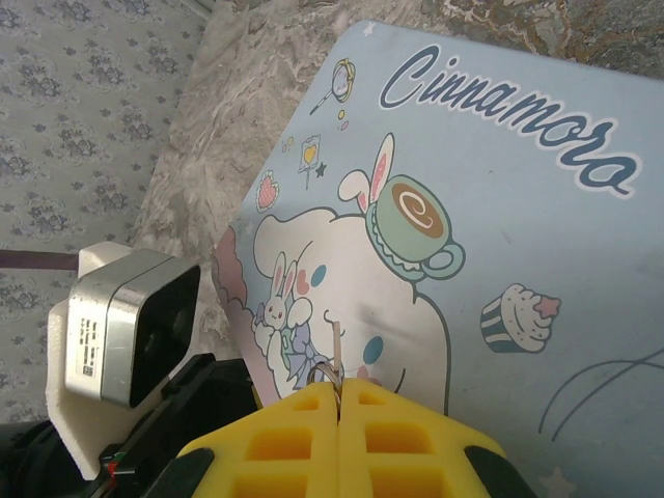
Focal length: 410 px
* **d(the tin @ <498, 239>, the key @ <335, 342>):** 5.3 cm
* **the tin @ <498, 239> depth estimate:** 9.5 cm
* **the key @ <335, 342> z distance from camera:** 11.7 cm
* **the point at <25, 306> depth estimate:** 56.4 cm
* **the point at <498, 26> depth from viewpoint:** 20.4 cm
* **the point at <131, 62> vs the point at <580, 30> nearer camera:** the point at <580, 30>
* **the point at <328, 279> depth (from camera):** 13.1 cm
